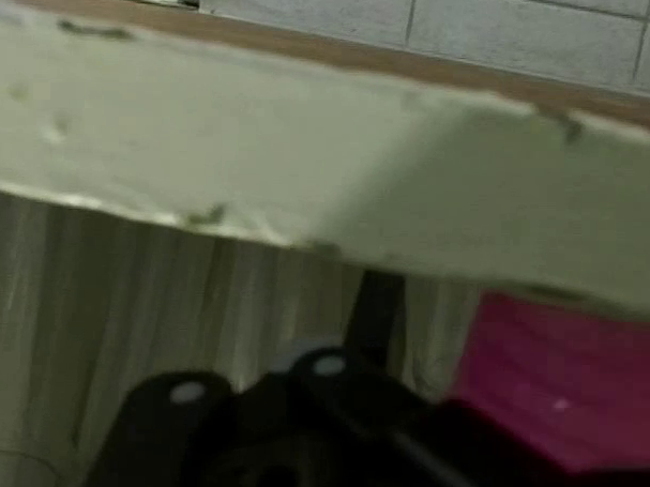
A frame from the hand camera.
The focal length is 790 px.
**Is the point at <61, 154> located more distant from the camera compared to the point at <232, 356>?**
no

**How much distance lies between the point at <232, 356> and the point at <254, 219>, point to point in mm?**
163 mm

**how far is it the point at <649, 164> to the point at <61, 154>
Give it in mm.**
66 mm

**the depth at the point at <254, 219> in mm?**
92 mm

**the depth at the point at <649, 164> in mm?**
76 mm

